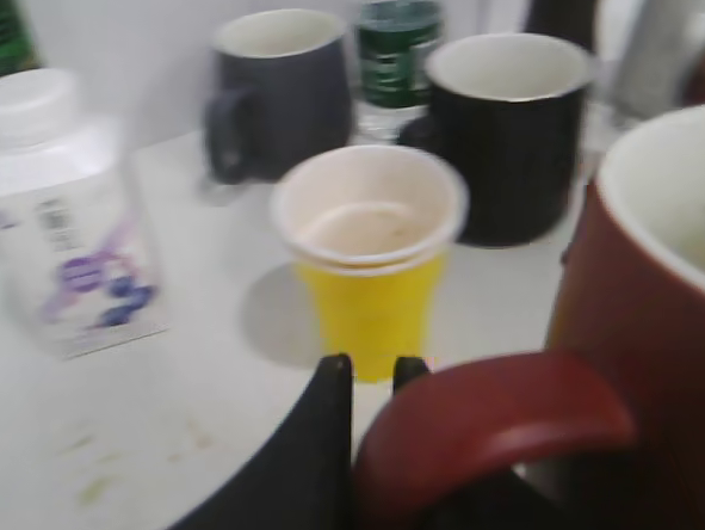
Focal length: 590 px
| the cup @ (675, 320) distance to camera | 6.5 cm |
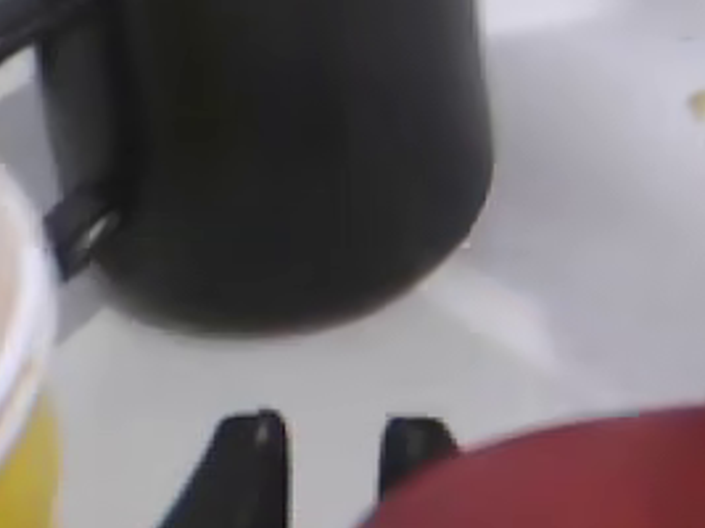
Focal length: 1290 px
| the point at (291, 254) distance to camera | 22.8 cm |
